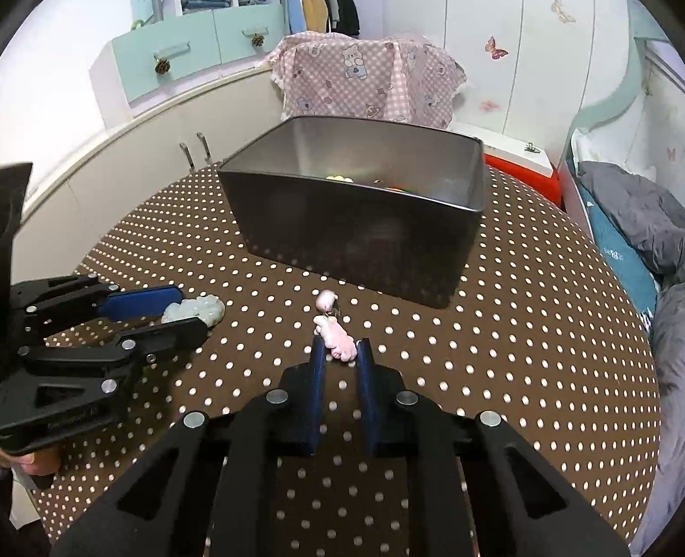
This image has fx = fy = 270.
camera depth of the small pink bead near (326,300) ... 14.5 centimeters
the spot at pixel (164,405) depth from viewpoint ... 11.4 centimeters
nearest to cam (the spot at pixel (464,234)|the spot at pixel (388,296)) ... the spot at pixel (464,234)
the spot at pixel (238,147) z distance from camera ... 81.7 centimeters
farther from viewpoint the spot at pixel (289,483) vs the spot at pixel (209,286) ... the spot at pixel (209,286)
the spot at pixel (175,79) depth ... 55.7 centimeters
